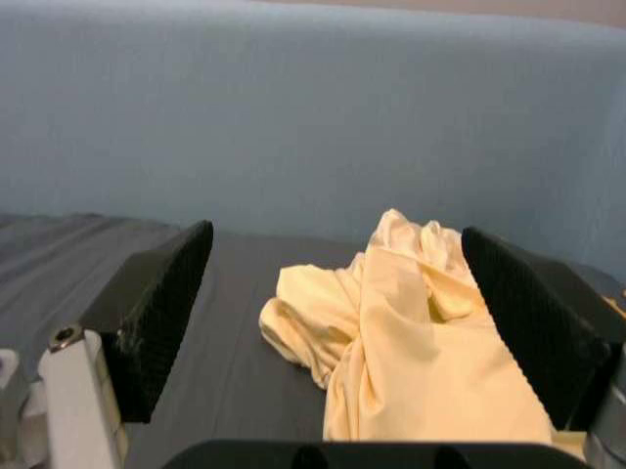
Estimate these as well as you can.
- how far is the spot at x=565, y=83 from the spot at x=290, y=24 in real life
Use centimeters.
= 56.8
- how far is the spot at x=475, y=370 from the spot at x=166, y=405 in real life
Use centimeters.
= 34.0
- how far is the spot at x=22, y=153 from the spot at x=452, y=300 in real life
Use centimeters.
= 91.8
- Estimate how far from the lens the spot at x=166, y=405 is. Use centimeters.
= 35.0
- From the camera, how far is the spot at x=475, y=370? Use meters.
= 0.344
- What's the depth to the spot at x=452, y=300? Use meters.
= 0.450
